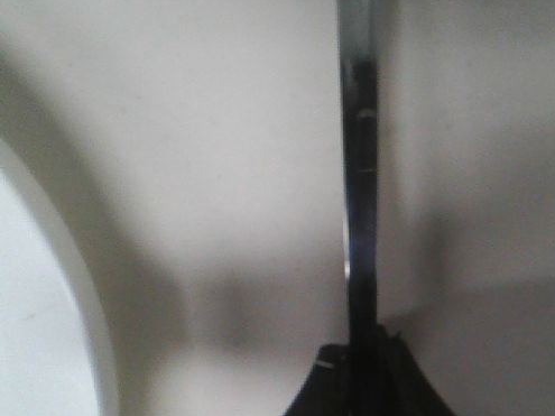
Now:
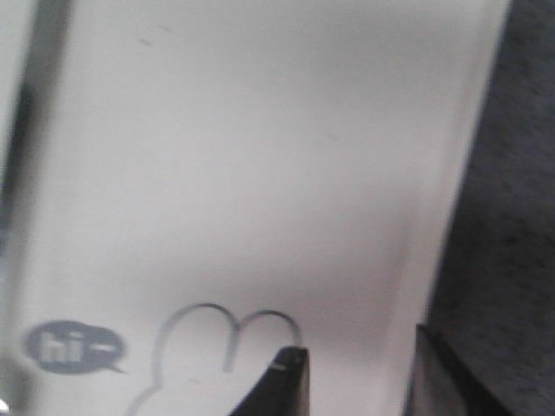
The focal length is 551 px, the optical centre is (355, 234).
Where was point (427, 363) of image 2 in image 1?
on the gripper
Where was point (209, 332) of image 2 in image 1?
out of view
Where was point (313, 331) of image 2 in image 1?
out of view
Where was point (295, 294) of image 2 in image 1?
out of view
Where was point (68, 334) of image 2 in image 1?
out of view
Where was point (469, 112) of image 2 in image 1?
out of view
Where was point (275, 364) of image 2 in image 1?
on the gripper
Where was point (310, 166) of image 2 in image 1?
out of view
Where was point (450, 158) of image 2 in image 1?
out of view
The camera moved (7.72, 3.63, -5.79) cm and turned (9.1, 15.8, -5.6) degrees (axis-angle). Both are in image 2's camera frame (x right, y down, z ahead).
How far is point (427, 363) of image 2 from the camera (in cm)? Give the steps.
In image 1: it moves with the camera, so can't triangulate
Depth ≈ 10.2 cm
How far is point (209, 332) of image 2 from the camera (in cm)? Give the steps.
In image 1: out of view, so can't triangulate
Depth ≈ 19.2 cm
